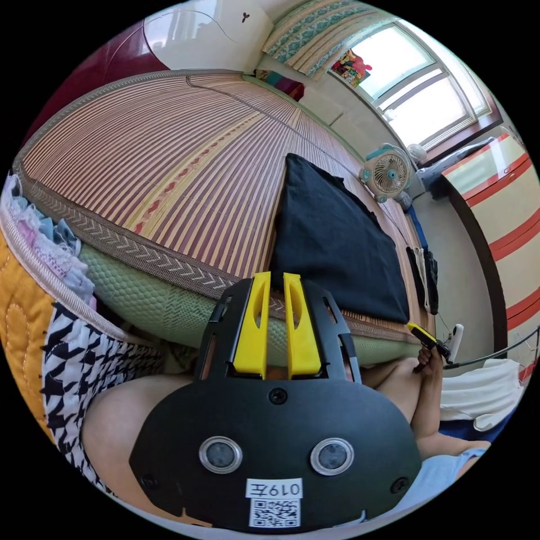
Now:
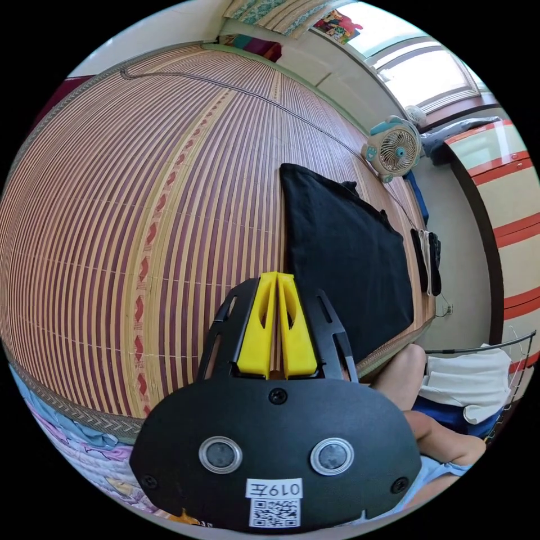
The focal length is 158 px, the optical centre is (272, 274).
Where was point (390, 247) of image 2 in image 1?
[379, 240]
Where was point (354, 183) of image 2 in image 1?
[343, 180]
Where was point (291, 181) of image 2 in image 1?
[293, 162]
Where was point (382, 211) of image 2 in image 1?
[373, 213]
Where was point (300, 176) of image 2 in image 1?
[298, 161]
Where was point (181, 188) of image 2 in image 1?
[226, 145]
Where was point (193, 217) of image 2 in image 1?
[230, 156]
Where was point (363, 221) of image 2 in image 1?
[349, 205]
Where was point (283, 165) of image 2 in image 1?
[289, 155]
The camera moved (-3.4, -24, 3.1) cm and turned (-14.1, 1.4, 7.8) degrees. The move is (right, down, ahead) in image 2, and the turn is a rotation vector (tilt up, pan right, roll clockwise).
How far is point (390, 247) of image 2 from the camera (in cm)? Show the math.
Match in image 1: (379, 240)
Lens distortion: too large to triangulate
Depth by eye ≈ 49.6 cm
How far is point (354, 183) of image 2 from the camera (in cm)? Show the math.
Match in image 1: (343, 180)
Lens distortion: too large to triangulate
Depth by eye ≈ 36.7 cm
